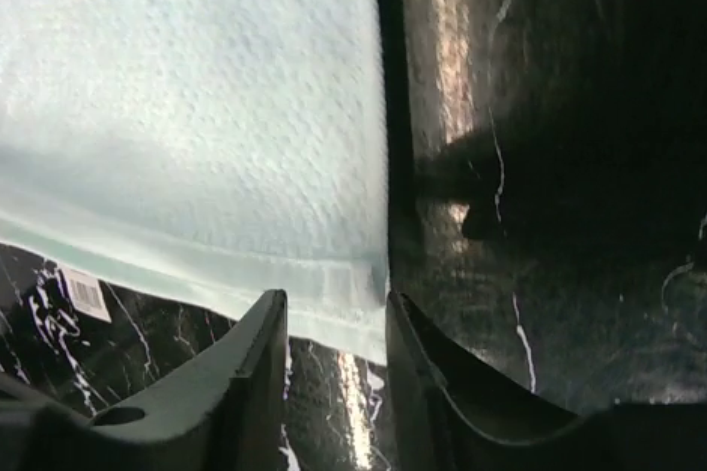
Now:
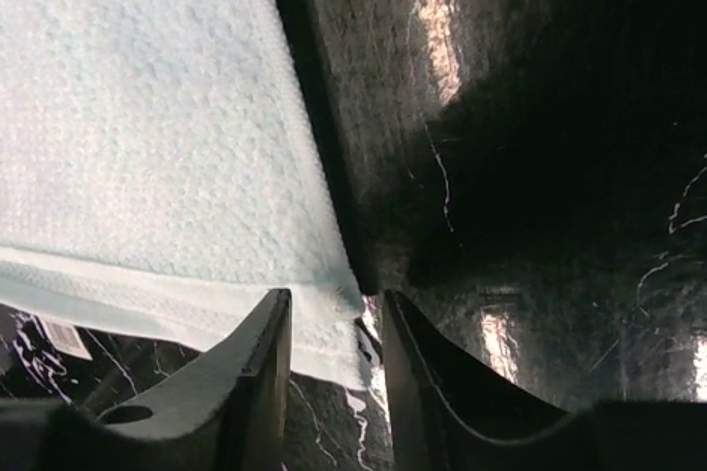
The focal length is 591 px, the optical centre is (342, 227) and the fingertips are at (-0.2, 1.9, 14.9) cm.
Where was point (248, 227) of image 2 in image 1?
[306, 200]
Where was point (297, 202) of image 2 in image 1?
[359, 179]
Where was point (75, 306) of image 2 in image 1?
[108, 264]
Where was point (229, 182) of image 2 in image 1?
[298, 155]
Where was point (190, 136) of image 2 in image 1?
[270, 107]
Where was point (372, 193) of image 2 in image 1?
[431, 177]
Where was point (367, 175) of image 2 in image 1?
[430, 160]
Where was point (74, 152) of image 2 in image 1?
[149, 112]
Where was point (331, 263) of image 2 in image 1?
[372, 244]
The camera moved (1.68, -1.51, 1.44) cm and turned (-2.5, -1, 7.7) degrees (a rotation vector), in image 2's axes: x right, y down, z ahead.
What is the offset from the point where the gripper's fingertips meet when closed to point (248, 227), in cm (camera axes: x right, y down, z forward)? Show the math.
Same point in image 1: (306, 200)
Lens distortion: small
With the camera's turn undone = (306, 200) rotated by (2.5, 1, -7.7) degrees = (311, 179)
Shift in x = 311 - 248 = 63 px
Pixels from centre = 311 - 342 = -31 px
Depth = (focal length * move right - pixels from centre * move ahead) / shift = (591 * 1.68 - (-31) * 1.44) / 63 = (992.88 - (-44.64)) / 63 = 1037.52 / 63 = 16.5 cm
Right of the camera = (x - centre x) * depth / focal length = (248 - 342) * 16.5 / 591 = -2.6 cm
Down from the camera = (y - centre y) * depth / focal length = (227 - 227) * 16.5 / 591 = 0.0 cm
From the fingertips = (right, down, depth) - fingertips = (-2.6, 0.0, 16.5) - (-0.2, 1.9, 14.9) = (-2.4, -1.9, 1.6) cm
Is that point where the fingertips would close? no
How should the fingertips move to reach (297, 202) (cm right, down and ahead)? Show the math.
Same point in image 1: (359, 179)
Lens distortion: small
With the camera's turn undone = (359, 179) rotated by (2.5, 1, -7.7) degrees = (361, 150)
Shift in x = 361 - 297 = 64 px
Pixels from centre = 361 - 342 = 19 px
Depth = (focal length * move right - pixels from centre * move ahead) / shift = (591 * 1.68 - 19 * 1.44) / 64 = (992.88 - 27.36) / 64 = 965.52 / 64 = 15.1 cm
Right of the camera = (x - centre x) * depth / focal length = (297 - 342) * 15.1 / 591 = -1.1 cm
Down from the camera = (y - centre y) * depth / focal length = (202 - 227) * 15.1 / 591 = -0.6 cm
From the fingertips = (right, down, depth) - fingertips = (-1.1, -0.6, 15.1) - (-0.2, 1.9, 14.9) = (-0.9, -2.5, 0.2) cm
Is that point where the fingertips would close? no
